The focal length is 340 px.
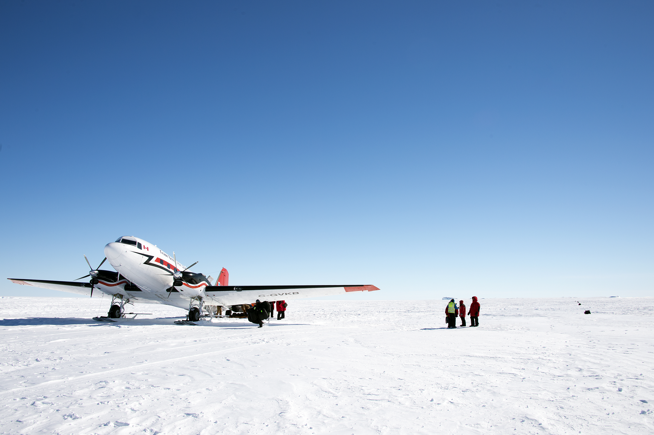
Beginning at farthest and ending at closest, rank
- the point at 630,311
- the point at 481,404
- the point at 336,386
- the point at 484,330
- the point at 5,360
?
the point at 630,311 → the point at 484,330 → the point at 5,360 → the point at 336,386 → the point at 481,404

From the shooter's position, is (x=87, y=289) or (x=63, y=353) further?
(x=87, y=289)

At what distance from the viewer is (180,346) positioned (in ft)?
34.1

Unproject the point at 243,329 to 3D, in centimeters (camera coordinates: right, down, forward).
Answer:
(-421, 563, 1725)

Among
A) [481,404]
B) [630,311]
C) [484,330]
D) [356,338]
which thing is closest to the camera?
[481,404]

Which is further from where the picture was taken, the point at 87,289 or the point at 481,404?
the point at 87,289

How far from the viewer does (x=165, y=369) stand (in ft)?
22.9

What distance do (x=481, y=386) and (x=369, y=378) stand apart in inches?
74.7

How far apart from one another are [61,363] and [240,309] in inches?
924

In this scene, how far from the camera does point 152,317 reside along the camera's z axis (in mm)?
26203

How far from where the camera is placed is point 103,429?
151 inches

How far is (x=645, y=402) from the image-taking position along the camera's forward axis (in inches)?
195

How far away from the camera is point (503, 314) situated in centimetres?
2964

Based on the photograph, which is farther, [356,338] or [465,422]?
[356,338]

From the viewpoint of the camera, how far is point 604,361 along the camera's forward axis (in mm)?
7973

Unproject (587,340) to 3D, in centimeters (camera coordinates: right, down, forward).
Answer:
(887, 420, 1166)

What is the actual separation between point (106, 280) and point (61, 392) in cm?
1762

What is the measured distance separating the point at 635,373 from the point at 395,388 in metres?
5.11

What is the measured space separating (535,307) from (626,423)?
1845 inches

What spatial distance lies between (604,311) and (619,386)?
34.3m

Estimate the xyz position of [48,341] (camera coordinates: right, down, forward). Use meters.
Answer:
(-8.95, 3.98, 11.01)

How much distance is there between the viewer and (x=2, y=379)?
6141 millimetres

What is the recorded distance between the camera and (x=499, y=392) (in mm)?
5406
